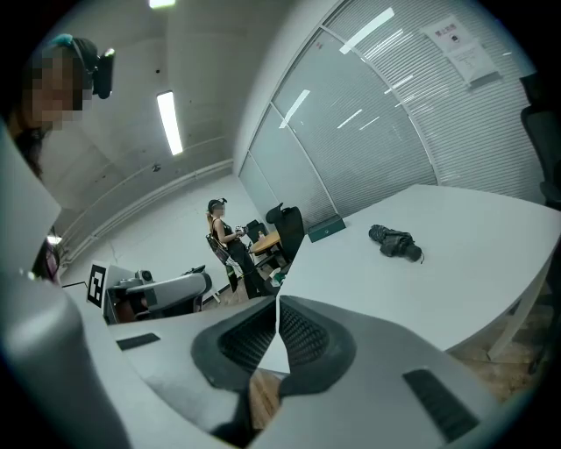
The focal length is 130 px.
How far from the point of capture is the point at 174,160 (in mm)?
2082

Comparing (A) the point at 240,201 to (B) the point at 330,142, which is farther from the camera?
(A) the point at 240,201

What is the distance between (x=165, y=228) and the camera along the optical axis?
2408 mm

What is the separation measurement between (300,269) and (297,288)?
13.7 centimetres

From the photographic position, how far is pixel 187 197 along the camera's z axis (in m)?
2.63

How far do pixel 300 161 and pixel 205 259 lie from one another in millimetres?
2673

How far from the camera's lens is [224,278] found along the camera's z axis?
8.965ft

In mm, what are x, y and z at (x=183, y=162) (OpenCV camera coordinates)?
(-2067, -1365, 2263)

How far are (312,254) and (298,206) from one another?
4.344 feet

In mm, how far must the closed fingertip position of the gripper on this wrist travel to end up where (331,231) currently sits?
728

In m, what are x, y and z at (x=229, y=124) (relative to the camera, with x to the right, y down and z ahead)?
(-0.982, -1.917, 2.028)

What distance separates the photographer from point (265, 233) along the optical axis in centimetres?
315.2

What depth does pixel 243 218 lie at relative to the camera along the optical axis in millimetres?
3010

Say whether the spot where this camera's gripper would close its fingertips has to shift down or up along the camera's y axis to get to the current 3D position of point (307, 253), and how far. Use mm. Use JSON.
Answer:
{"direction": "down", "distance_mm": 92}

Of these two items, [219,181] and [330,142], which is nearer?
[330,142]

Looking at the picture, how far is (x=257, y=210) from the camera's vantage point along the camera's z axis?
3.11m

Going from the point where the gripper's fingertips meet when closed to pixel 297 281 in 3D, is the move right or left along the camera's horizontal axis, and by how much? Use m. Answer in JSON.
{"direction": "right", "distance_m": 0.070}

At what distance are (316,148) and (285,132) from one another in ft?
1.54

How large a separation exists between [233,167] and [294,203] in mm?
1854

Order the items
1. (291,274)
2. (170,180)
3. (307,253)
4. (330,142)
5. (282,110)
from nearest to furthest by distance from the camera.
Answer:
(291,274), (307,253), (330,142), (282,110), (170,180)

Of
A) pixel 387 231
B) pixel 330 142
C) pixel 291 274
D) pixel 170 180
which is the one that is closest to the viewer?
pixel 387 231

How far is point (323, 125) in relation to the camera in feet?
3.40

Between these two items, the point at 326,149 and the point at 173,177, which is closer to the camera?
the point at 326,149

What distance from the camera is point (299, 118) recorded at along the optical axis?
1.16 meters

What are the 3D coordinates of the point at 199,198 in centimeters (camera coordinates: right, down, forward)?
(-188.6, -65.9, 272.5)

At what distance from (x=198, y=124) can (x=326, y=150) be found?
94.98 inches

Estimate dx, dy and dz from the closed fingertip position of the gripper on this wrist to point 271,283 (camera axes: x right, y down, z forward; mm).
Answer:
(-91, 473, 1076)
